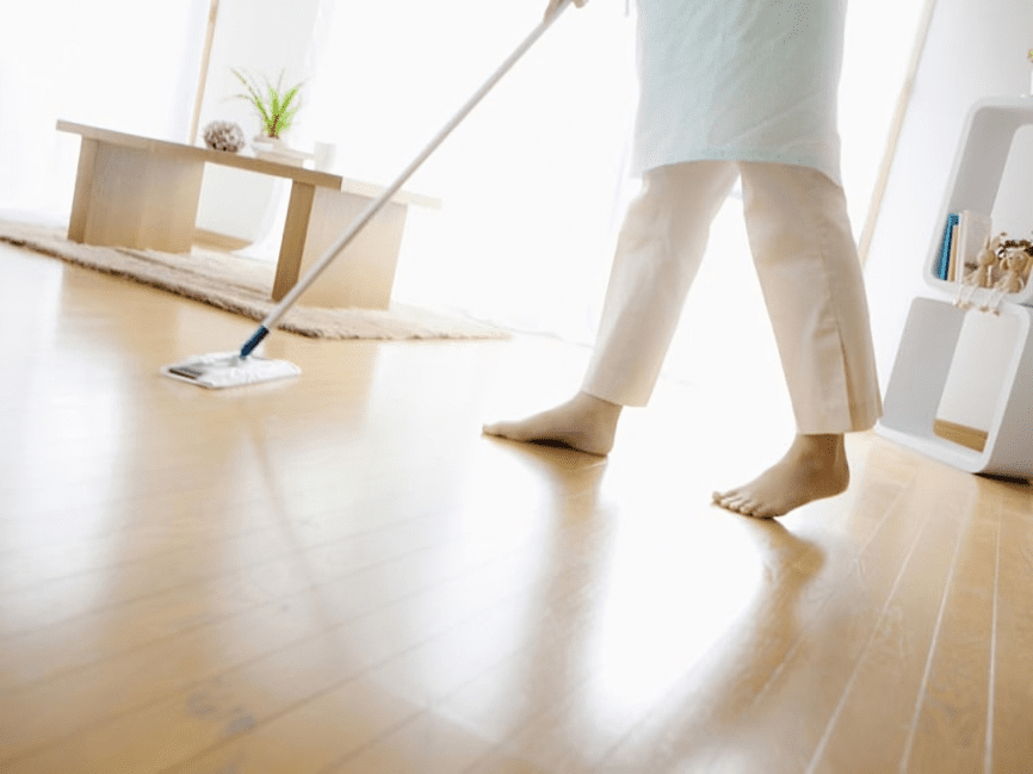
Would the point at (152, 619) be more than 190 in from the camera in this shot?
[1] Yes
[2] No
2
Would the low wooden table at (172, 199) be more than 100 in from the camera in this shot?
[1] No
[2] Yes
2
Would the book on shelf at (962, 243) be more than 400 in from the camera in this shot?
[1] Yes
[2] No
2
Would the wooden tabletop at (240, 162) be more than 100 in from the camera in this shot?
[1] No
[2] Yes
2
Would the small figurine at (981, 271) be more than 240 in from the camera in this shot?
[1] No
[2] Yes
1
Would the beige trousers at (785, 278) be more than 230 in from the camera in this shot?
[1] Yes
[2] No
2
